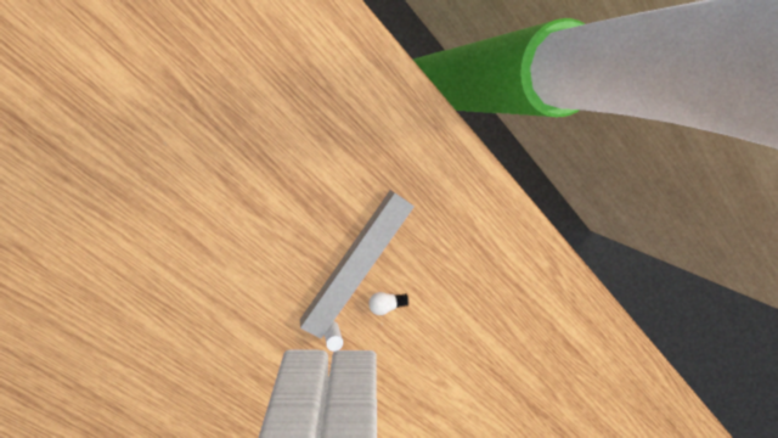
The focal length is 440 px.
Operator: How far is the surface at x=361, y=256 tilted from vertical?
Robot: 89°
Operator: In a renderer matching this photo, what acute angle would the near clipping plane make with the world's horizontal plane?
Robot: 21°
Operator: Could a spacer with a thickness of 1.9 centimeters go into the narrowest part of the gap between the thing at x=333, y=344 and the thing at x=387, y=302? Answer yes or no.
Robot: yes
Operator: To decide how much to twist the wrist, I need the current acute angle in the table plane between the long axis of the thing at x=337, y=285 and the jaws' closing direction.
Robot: 55°
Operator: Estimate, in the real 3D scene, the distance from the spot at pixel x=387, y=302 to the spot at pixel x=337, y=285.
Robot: 5.3 centimeters
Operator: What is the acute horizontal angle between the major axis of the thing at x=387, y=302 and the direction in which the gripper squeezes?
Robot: 3°
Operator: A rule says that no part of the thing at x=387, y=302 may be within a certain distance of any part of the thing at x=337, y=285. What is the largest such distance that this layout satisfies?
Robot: 2.2 centimeters
